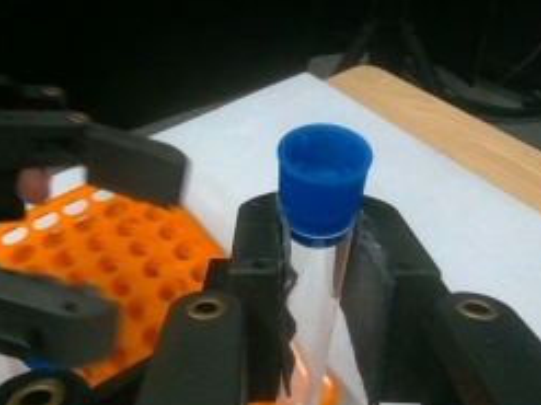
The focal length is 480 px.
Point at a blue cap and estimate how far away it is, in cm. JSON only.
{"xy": [323, 152], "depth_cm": 8.1}
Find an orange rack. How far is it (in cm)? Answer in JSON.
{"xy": [110, 241], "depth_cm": 31.9}
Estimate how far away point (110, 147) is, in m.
0.18
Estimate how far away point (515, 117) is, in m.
1.52
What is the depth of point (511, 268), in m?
0.34
